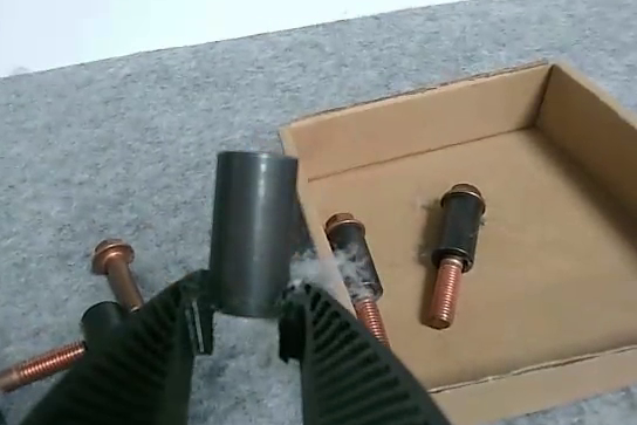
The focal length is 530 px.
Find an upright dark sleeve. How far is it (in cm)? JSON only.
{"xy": [252, 232], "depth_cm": 12.3}
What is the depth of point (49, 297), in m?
0.26
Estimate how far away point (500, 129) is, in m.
0.30
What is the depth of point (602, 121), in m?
0.25
